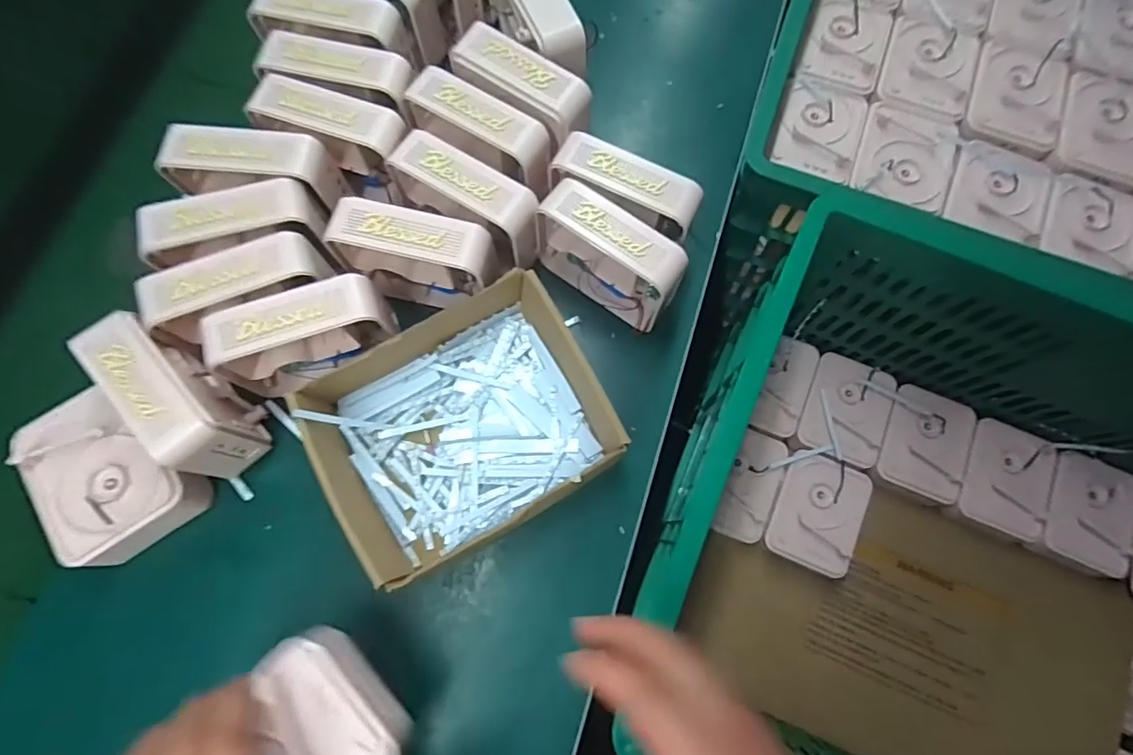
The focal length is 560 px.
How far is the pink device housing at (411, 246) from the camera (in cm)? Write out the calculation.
Endpoints: (324, 233), (500, 273)
True span ≈ 15.5 cm
Span in pixels = √((500 - 324)² + (273 - 233)²) = 180 px
Distance = focal length · true span / span in pixels = 560 · 15.5 / 180 = 48.2 cm
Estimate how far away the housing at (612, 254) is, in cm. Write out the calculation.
Endpoints: (538, 210), (672, 297)
True span ≈ 14.1 cm
Span in pixels = √((672 - 538)² + (297 - 210)²) = 160 px
Distance = focal length · true span / span in pixels = 560 · 14.1 / 160 = 49.4 cm
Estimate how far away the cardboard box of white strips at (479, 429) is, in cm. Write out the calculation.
Endpoints: (328, 503), (587, 358)
True span ≈ 24.9 cm
Span in pixels = √((587 - 328)² + (503 - 358)²) = 297 px
Distance = focal length · true span / span in pixels = 560 · 24.9 / 297 = 46.9 cm
